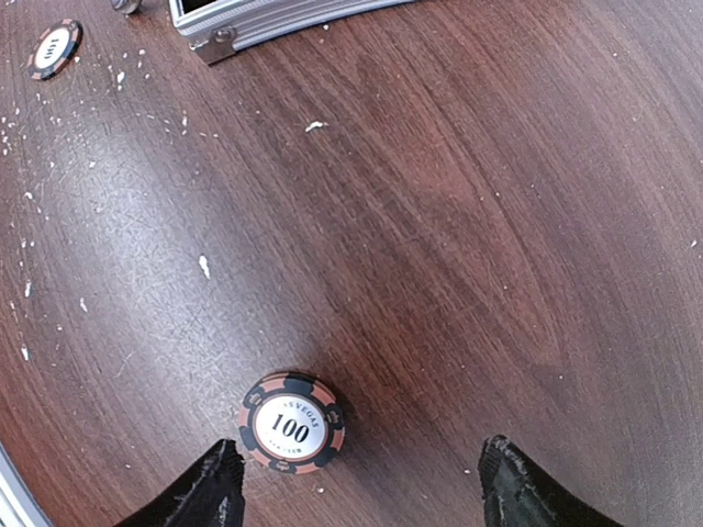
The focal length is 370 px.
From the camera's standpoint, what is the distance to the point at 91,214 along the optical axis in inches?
5.30

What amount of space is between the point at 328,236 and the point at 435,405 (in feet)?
0.249

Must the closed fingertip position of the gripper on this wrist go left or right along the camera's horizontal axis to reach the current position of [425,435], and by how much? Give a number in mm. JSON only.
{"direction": "right", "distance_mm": 25}

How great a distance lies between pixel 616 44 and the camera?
0.141 metres

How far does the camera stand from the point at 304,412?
12.6 centimetres

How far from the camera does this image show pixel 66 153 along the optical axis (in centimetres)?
13.6

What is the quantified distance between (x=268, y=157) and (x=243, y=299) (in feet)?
0.179

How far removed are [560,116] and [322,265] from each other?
0.121m

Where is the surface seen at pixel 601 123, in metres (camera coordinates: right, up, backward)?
(0.113, 0.064, -0.139)

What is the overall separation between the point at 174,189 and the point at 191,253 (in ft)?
0.090

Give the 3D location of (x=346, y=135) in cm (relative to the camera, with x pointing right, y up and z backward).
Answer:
(-0.4, 4.8, -13.7)

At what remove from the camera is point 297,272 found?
0.443ft

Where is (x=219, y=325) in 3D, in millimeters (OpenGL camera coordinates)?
(-52, -24, -134)

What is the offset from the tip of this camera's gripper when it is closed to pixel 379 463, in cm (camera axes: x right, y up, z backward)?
(0.7, -2.5, -4.0)

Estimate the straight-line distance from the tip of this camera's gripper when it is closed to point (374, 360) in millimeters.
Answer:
46

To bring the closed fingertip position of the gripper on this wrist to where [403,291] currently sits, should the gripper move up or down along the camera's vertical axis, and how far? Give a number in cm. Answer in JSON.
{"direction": "up", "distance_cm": 4.4}

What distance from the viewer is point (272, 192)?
5.36 inches

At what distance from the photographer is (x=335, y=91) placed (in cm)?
13.8

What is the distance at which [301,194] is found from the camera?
0.136 m

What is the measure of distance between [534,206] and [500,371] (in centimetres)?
6.7

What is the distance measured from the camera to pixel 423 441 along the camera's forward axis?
0.133 m

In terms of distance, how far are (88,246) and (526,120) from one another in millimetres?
197
